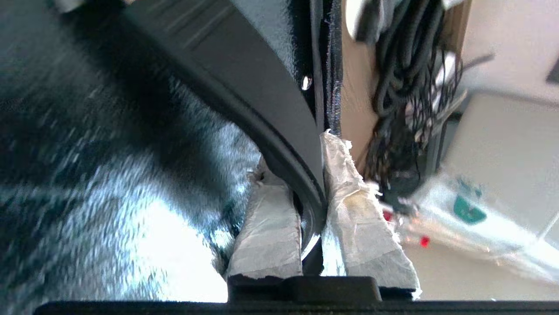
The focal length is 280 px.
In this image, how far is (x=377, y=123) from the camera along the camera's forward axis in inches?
28.35

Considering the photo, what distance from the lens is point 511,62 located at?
33.01 inches

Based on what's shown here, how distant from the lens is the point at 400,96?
0.681 meters

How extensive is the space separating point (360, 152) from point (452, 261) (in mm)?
422

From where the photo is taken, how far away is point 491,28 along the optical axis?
0.793 m

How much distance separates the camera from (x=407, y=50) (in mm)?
522

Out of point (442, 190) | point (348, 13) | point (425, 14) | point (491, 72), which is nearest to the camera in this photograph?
point (348, 13)

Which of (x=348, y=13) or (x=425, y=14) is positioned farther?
(x=425, y=14)

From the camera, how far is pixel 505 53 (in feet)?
2.712

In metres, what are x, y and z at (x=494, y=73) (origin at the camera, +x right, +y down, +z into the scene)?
(0.667, -0.264, 0.892)

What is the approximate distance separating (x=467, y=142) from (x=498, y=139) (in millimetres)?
86

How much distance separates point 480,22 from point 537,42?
0.151 meters

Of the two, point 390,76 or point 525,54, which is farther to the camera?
point 525,54

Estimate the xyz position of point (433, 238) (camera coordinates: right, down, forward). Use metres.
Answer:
(0.392, 0.213, 0.737)

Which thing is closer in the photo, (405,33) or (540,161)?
(405,33)

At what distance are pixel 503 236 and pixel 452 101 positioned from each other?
0.427 m

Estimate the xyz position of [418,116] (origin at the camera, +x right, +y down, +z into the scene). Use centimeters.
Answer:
(37.8, -11.4, 79.4)

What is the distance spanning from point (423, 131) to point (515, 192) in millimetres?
341

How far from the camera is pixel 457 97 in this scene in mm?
932

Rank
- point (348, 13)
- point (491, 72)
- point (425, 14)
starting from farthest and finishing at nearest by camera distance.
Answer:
point (491, 72) > point (425, 14) > point (348, 13)

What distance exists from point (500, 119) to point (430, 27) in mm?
585

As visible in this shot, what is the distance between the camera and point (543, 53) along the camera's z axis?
0.771 metres

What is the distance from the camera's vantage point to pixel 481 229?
686mm
